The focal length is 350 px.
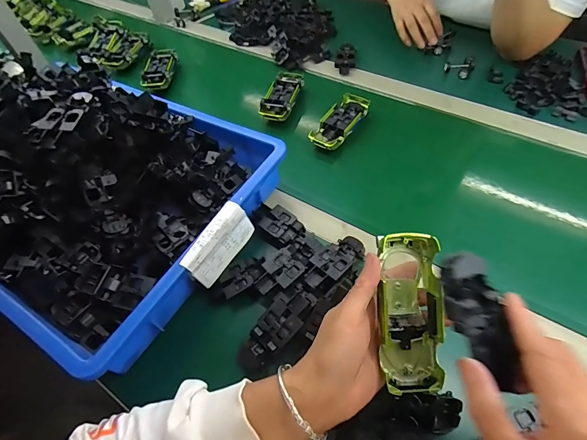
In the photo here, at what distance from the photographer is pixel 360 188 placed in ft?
2.761

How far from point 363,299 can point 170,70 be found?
0.686 meters

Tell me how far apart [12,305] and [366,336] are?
1.243 ft

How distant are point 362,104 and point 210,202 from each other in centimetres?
32.8

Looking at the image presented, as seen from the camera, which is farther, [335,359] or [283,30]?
[283,30]

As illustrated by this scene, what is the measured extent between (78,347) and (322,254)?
29.3 centimetres

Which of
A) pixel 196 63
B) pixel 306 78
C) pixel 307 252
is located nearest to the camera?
pixel 307 252

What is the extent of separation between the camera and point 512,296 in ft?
0.798

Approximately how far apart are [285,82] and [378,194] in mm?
347

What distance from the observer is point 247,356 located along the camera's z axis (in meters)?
0.396

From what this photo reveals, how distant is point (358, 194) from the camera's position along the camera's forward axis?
2.773ft

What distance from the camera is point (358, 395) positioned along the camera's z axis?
28.0 centimetres

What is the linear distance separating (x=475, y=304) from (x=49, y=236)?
1.588 ft

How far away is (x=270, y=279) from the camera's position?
1.417 feet

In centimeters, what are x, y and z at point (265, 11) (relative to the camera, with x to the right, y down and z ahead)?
(-6.7, -50.3, 84.3)

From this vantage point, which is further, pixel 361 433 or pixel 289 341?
pixel 289 341

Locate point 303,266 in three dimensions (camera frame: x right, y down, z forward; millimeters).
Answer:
(13, 59, 437)

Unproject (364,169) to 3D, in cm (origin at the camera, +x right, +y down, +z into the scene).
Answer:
(17.1, -12.0, 82.6)

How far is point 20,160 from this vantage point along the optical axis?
46.4 centimetres

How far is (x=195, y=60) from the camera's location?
3.560 ft

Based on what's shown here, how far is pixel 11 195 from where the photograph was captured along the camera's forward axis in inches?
18.41

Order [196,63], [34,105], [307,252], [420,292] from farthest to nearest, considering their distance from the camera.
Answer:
[196,63], [34,105], [307,252], [420,292]

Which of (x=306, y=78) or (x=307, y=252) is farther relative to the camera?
(x=306, y=78)
